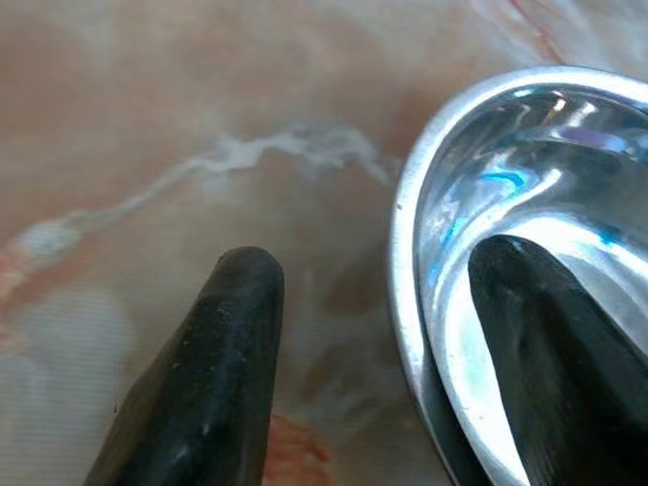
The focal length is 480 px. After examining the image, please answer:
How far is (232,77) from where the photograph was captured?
0.569 ft

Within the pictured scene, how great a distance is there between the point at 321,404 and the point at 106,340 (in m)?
0.06

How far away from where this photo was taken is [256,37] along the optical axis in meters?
0.19

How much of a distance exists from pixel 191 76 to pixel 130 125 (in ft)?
0.10

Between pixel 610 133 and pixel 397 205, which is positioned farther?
pixel 610 133

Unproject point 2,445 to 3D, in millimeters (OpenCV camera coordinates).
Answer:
(-69, 44, 106)

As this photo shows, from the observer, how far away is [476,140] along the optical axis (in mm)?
133

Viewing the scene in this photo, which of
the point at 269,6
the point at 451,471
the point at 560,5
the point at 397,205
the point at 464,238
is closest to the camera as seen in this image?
the point at 451,471

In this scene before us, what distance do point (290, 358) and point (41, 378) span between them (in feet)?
0.19

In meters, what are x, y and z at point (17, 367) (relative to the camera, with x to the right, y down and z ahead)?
(-0.071, 0.029, 0.114)

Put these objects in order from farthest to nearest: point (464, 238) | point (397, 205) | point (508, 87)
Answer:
point (464, 238) > point (508, 87) > point (397, 205)

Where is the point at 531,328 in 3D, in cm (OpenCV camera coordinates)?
(3.3, 1.4, 7.4)

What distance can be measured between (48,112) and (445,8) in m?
0.18

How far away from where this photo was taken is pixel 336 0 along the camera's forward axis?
209mm

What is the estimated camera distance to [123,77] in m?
0.16

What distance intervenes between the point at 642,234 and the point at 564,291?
111mm

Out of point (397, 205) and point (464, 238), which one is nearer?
point (397, 205)

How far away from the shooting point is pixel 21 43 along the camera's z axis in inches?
6.35

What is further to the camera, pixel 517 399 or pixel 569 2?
pixel 569 2

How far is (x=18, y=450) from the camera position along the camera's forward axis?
0.11 meters

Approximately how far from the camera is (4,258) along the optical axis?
126 millimetres

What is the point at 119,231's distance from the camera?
0.446 ft

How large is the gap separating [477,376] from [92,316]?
10.6cm
